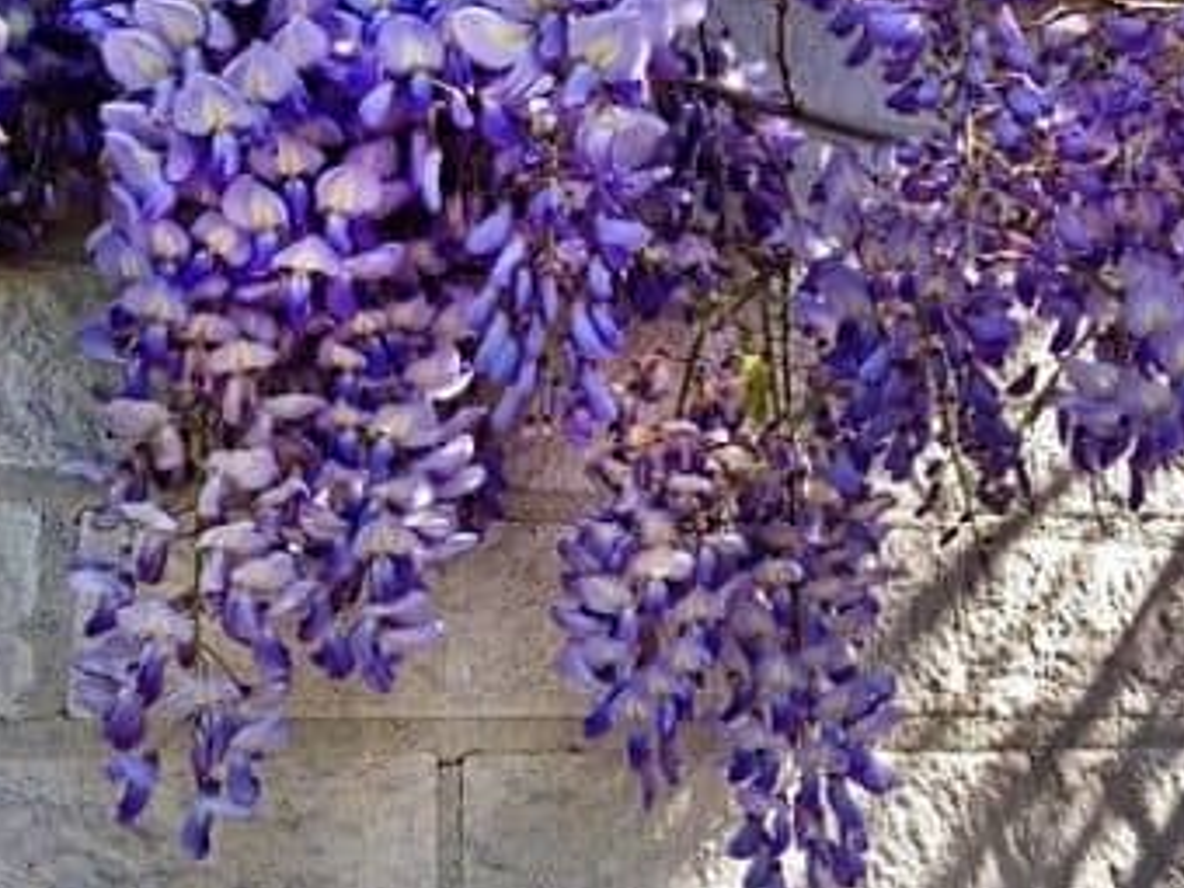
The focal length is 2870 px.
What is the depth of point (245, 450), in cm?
99.0
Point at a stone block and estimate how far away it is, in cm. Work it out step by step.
Location: (22, 370)
Edges: (12, 461), (36, 269)
Size in pixels = √((36 − 12)² + (461 − 269)²) = 193 px
Physical size ≈ 7.4 cm
Depth = focal length × physical size / size in pixels = 2870 × 7.4 / 193 = 110.0 cm
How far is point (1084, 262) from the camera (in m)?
1.114
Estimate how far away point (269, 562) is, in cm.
97.9
